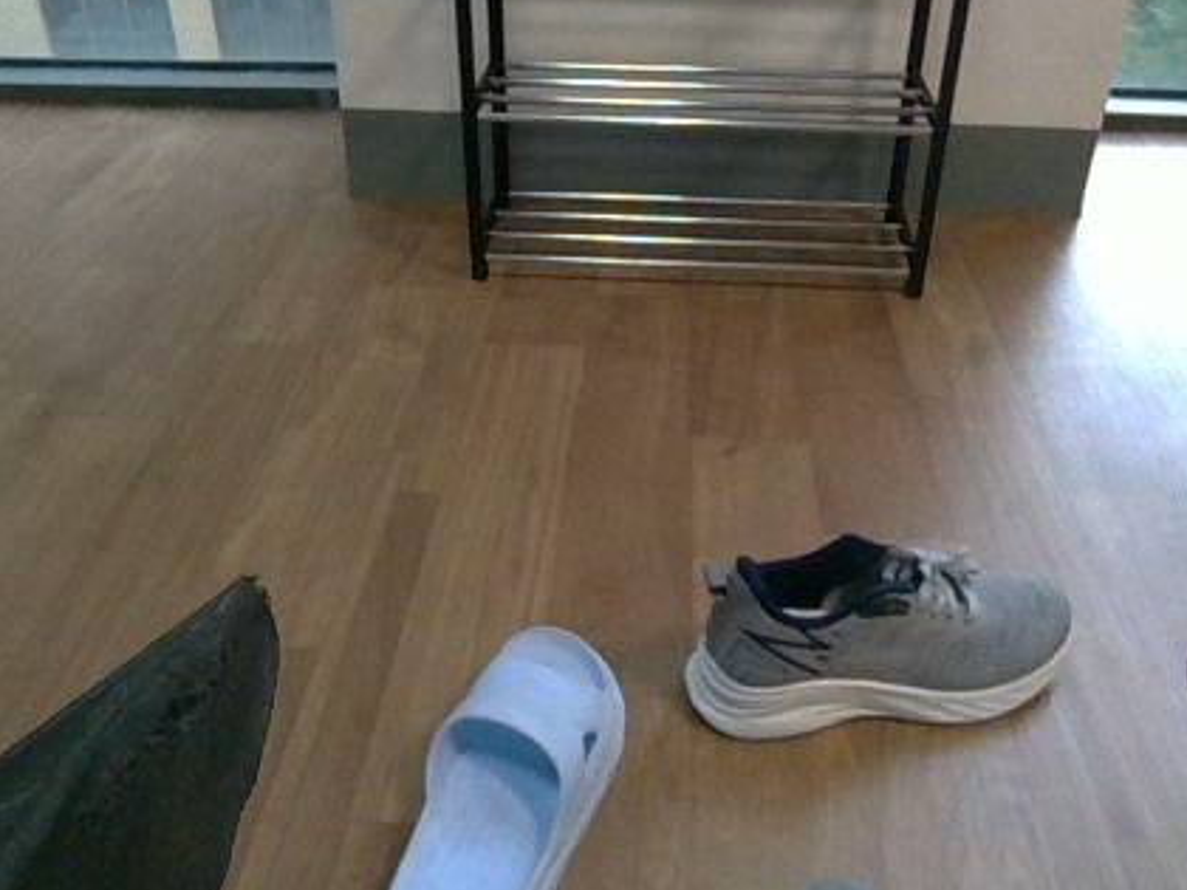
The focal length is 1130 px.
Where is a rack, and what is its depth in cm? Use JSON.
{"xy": [521, 230], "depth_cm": 140.8}
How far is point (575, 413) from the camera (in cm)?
103.8
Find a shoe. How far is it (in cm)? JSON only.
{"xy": [860, 625], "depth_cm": 70.7}
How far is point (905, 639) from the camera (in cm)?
71.4
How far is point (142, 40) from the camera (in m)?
1.986
